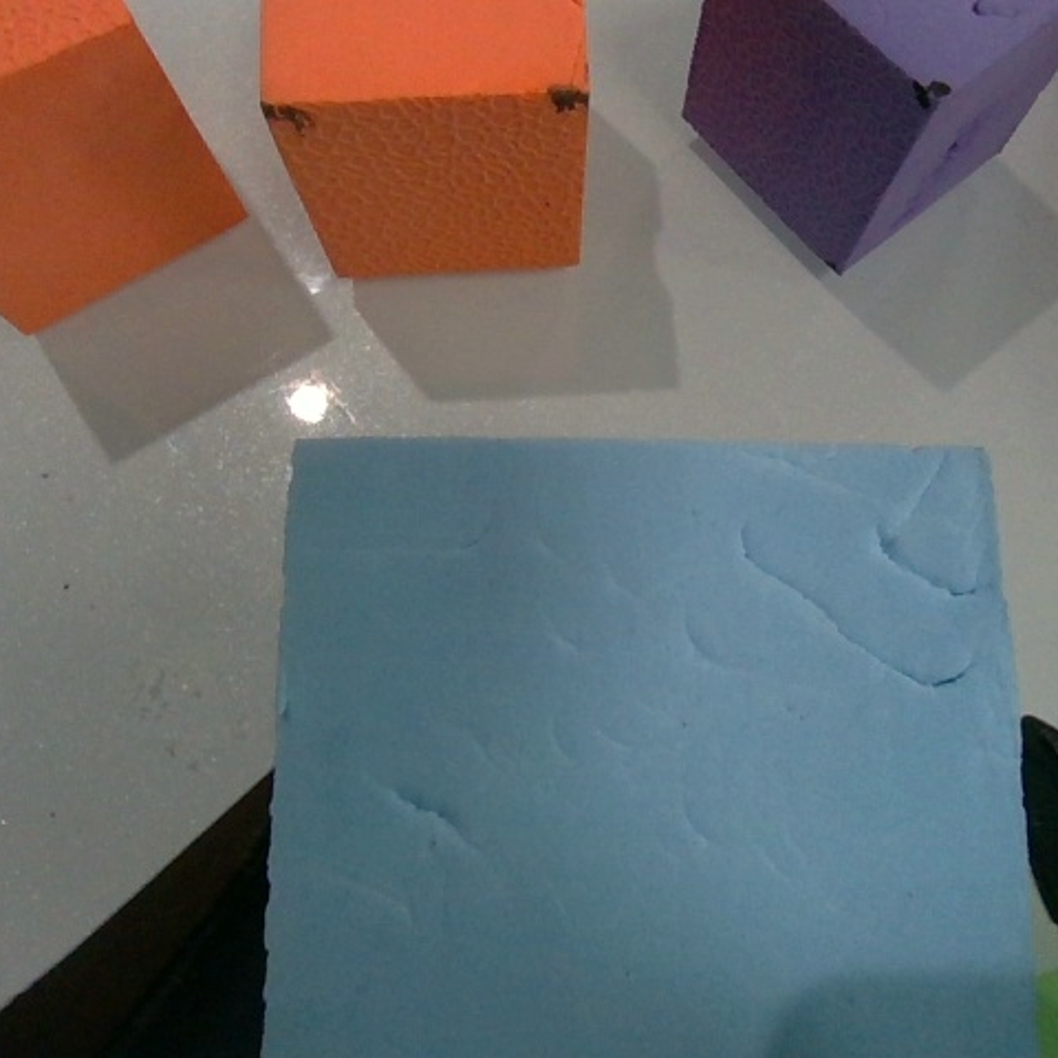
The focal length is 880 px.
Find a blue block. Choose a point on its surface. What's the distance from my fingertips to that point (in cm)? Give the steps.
Where the fingertips would meet: at (645, 727), depth ≈ 10.2 cm
Blue block: at (649, 759), depth ≈ 7.0 cm
Ahead = object depth - fingertip depth = 7.0 - 10.2 = -3.2 cm
Right of the fingertips ≈ -0.2 cm
Down from the fingertips ≈ -0.4 cm
Distance = √(ahead² + right² + down²) = √((-3.2)² + (-0.2)² + (-0.4)²) = 3.2 cm
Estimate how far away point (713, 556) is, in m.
0.075
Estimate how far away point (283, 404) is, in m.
0.212
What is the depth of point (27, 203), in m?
0.180
